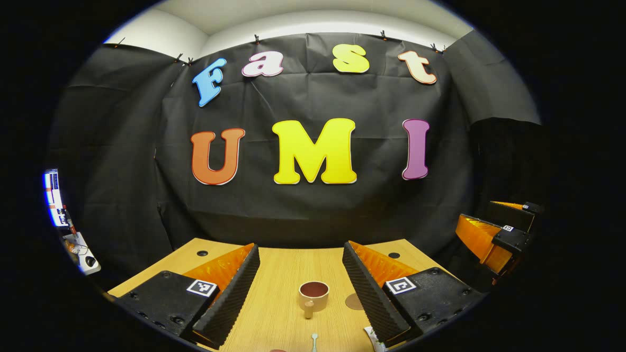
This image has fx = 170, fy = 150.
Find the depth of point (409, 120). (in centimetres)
61.5 cm
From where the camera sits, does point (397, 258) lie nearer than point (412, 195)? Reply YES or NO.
YES
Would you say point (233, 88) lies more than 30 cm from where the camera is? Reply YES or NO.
YES
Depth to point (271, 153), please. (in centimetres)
66.1 cm
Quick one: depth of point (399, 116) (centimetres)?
62.5 cm
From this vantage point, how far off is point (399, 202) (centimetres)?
67.8 cm
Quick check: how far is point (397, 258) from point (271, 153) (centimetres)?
70.8 cm
